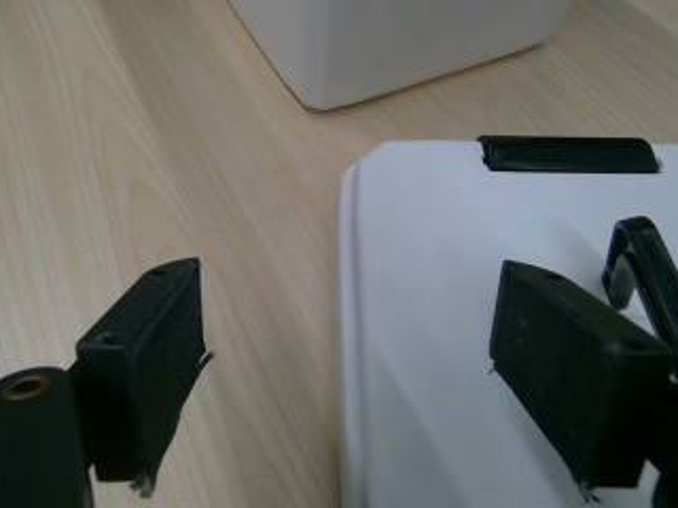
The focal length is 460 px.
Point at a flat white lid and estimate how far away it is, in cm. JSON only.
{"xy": [492, 242], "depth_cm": 16.1}
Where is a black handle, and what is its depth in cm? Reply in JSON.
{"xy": [659, 286], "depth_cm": 11.1}
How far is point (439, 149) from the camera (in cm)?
18.3
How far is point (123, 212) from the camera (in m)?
0.20
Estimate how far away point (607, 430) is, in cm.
7.1
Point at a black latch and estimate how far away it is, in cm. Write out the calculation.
Position in the image: (566, 155)
Edges: (484, 154), (653, 154)
Size in pixels = 653 - 484 = 169 px
Physical size ≈ 6.9 cm
Distance = focal length × physical size / size in pixels = 460 × 6.9 / 169 = 18.8 cm
